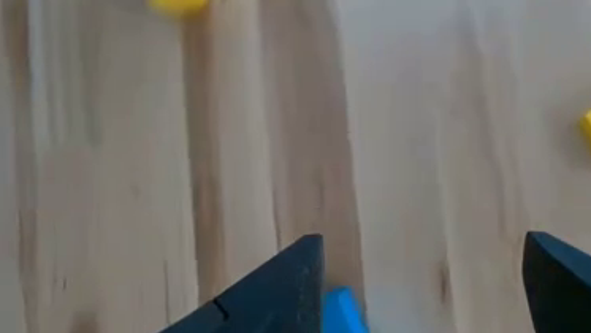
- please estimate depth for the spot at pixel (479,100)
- Maybe 10 inches.
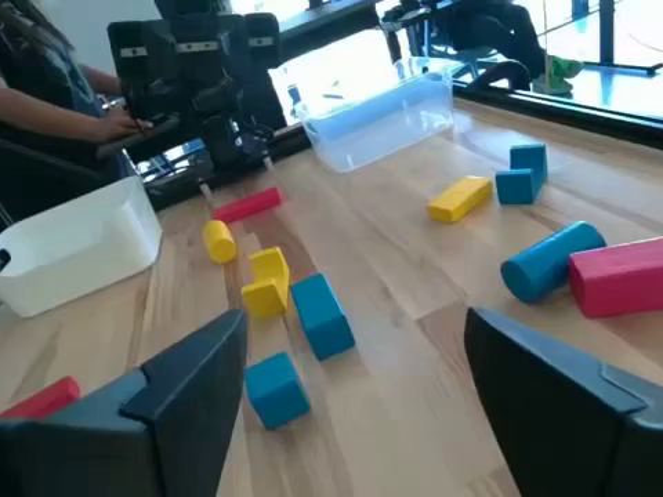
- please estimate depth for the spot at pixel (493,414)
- Maybe 4 inches.
